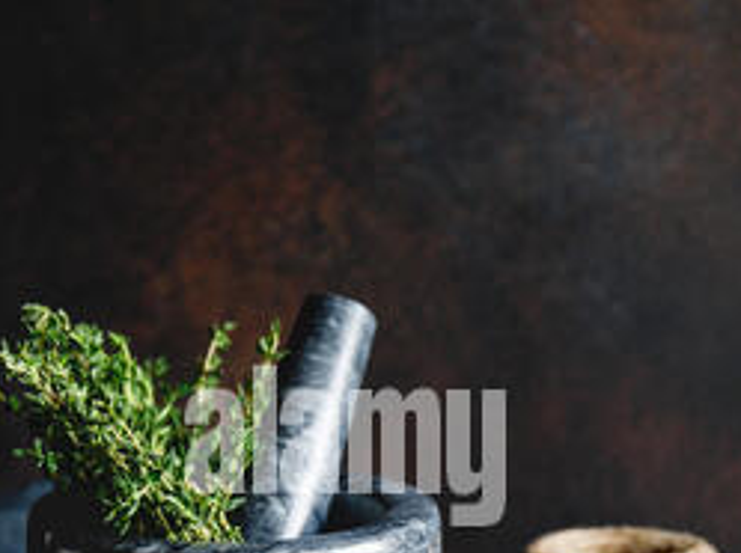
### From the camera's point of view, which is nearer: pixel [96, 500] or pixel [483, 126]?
The nearer one is pixel [96, 500].

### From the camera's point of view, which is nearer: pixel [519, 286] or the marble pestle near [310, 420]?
The nearer one is the marble pestle near [310, 420].

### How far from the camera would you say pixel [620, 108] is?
I'd estimate 0.865 m.

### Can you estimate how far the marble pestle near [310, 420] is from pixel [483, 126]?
~0.249 m

